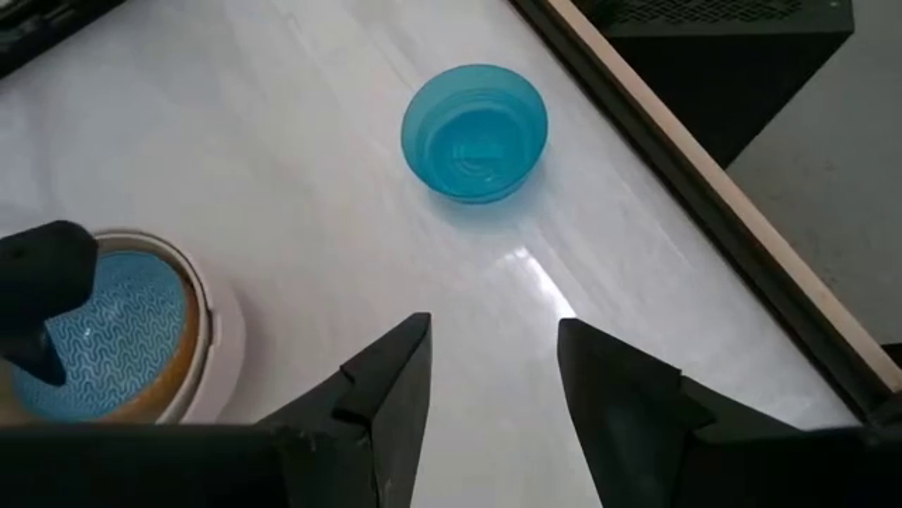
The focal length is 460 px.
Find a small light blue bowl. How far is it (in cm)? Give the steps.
Position in the image: (474, 129)
Opposite edges: (413, 100), (535, 161)
Size in pixels = sqrt((535 - 413)^2 + (161 - 100)^2) = 136 px
Physical size: about 12.0 cm
Depth = focal length * physical size / size in pixels = 460 * 12.0 / 136 = 40.6 cm
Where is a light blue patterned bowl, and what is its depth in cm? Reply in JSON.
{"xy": [117, 336], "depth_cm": 31.8}
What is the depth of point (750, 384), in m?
0.331
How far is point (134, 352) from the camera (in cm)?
31.3
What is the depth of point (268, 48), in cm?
51.5
